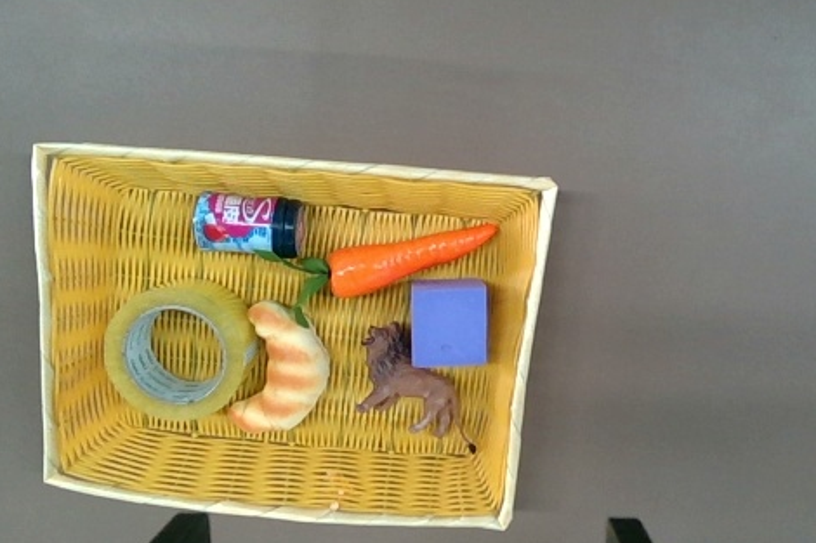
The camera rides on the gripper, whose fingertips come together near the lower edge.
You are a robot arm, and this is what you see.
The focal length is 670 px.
Give me the fingertip distance to the purple cube seen at x=448, y=307.
36.6cm.
to reach the toy carrot seen at x=356, y=269 the gripper should move how much each direction in its frame
Left by 6.8cm, then up by 3.1cm, then forward by 38.6cm.
Does the small can seen at x=230, y=221 lie closer than 20cm to the tips of the claw?
No.
